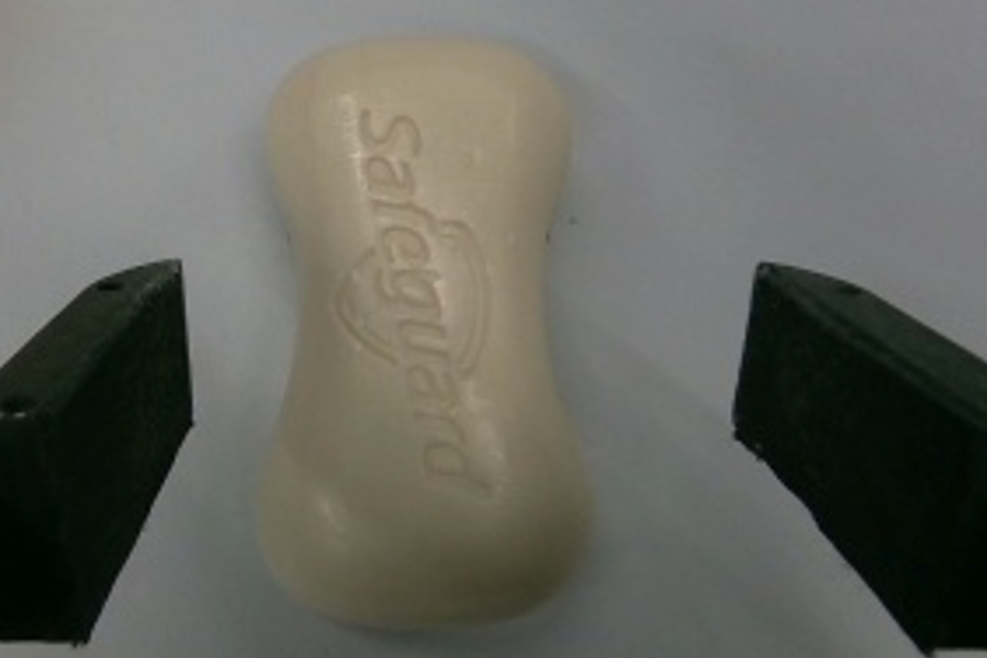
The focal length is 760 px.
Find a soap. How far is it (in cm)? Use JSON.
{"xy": [428, 491], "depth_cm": 10.4}
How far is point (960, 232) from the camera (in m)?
0.142
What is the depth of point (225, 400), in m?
0.137
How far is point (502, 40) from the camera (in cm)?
15.1
